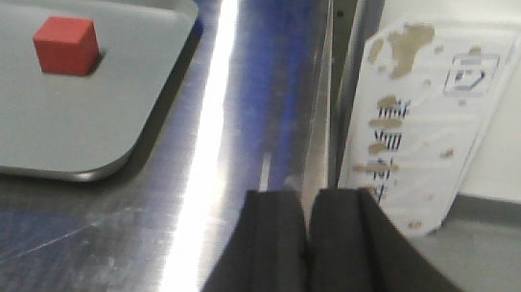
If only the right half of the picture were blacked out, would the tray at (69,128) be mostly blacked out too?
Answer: no
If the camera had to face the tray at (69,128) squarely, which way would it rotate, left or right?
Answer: left
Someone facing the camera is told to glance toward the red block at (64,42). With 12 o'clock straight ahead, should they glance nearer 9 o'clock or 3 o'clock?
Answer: 3 o'clock
